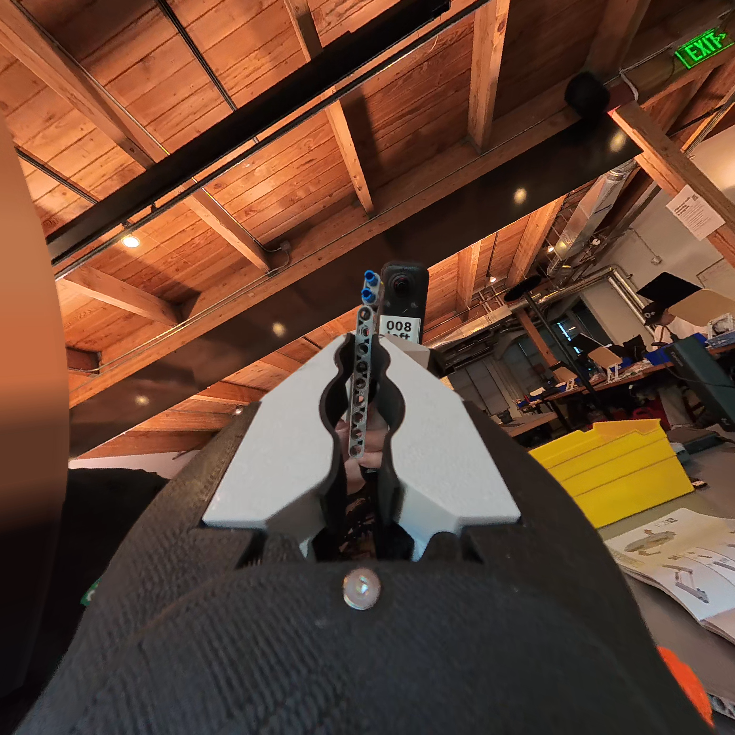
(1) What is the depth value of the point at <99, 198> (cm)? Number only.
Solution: 238.0
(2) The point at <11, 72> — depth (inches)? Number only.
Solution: 65.4
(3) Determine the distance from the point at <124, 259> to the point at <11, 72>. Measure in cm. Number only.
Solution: 141.1
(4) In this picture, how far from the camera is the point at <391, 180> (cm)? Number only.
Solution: 335.9
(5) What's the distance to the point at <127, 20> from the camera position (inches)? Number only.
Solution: 65.5
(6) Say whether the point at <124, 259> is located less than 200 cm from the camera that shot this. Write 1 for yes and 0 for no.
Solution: 0
